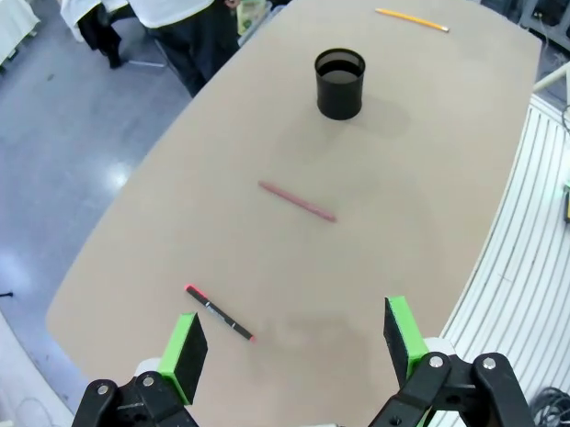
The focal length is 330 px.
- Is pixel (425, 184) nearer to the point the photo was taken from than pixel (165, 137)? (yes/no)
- yes
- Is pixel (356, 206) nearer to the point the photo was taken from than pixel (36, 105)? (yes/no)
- yes
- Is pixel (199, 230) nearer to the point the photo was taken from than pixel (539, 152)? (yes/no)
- yes
